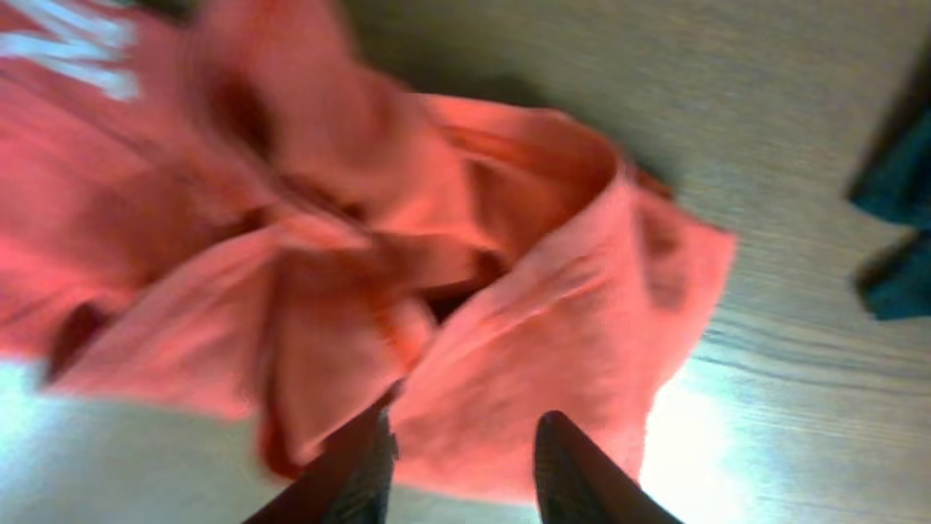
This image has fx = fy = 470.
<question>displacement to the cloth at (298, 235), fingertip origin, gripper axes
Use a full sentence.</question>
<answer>Measured from the fingertips in the gripper frame, the cloth at (298, 235) lies 2.0 inches left, 0.7 inches up and 2.5 inches forward.</answer>
